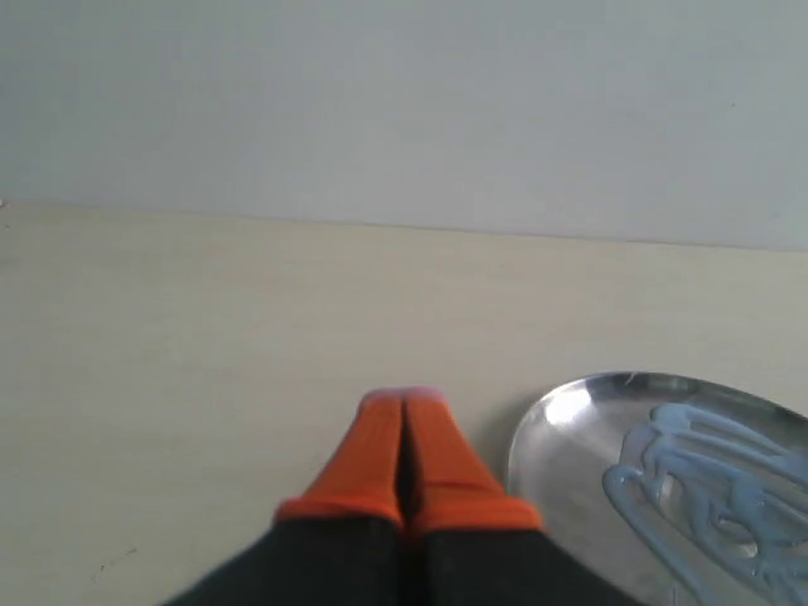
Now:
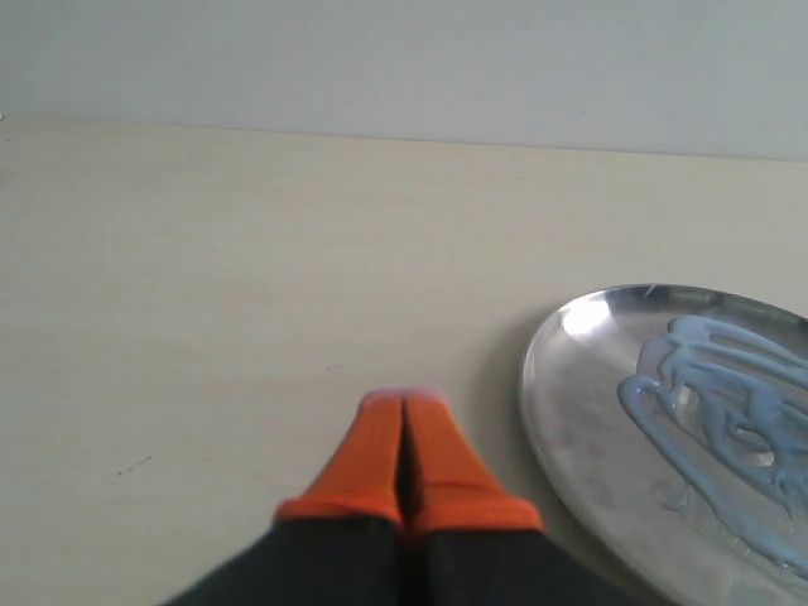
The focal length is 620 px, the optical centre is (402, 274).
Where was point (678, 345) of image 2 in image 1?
[660, 433]
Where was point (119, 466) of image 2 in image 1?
[101, 559]
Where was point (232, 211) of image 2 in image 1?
[225, 299]
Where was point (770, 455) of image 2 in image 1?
[754, 546]
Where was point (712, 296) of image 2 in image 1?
[690, 384]
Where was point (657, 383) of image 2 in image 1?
[640, 472]
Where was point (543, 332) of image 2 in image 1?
[528, 420]
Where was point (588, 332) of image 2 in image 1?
[571, 421]
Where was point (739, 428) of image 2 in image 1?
[722, 519]
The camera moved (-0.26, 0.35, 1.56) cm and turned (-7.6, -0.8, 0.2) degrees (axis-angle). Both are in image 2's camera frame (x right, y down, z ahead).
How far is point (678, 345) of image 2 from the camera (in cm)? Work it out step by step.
Same point in image 1: (660, 433)
Lens distortion: small
Without the rotation = (660, 433) rotated by (7.6, 0.8, -0.2) degrees = (664, 348)
Parallax in x = 664 - 678 = -14 px
Pixels from centre = 664 - 402 = 262 px
Depth = (focal length * move right - pixels from centre * move ahead) / parallax = (620 * (-0.26) - 262 * 1.56) / (-14) = (-161.2 - 408.72) / (-14) = -569.92 / (-14) = 40.7 cm
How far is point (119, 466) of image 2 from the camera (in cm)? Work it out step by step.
Same point in image 1: (101, 559)
Lens distortion: small
Without the rotation = (101, 559) rotated by (7.6, 0.8, -0.2) degrees = (127, 464)
Parallax in x = 127 - 119 = 8 px, too small to triangulate
Depth by eye: about 30.8 cm
